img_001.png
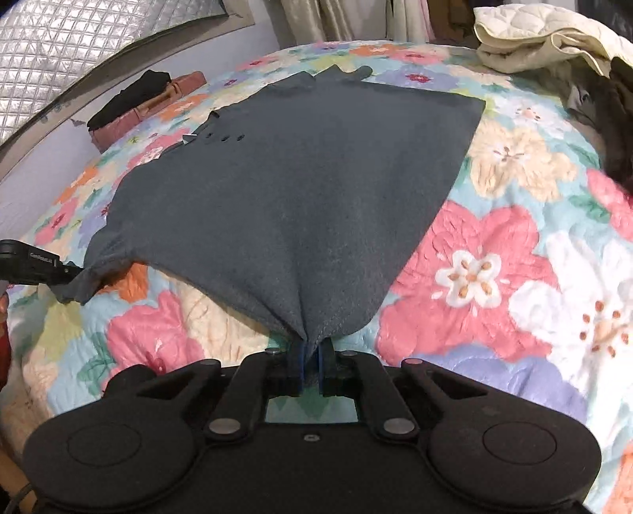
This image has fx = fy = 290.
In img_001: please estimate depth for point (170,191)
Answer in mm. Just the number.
336
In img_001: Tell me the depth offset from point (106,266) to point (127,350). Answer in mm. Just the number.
-37
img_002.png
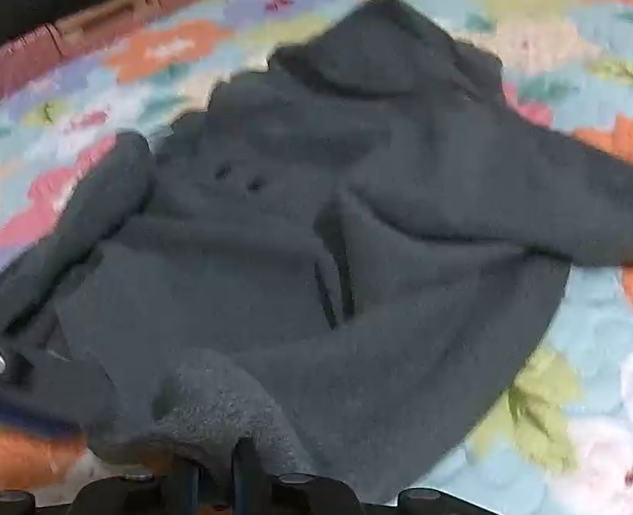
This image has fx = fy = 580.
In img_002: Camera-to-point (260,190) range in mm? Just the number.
369
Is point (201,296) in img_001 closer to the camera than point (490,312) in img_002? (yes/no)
yes
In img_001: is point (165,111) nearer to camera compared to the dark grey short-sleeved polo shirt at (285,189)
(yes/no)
no
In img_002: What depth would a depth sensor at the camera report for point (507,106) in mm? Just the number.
386
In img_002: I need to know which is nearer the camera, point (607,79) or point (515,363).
point (515,363)
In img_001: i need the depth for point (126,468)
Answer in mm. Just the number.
37
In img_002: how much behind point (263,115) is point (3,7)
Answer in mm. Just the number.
337
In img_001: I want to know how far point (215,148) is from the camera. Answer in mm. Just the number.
382
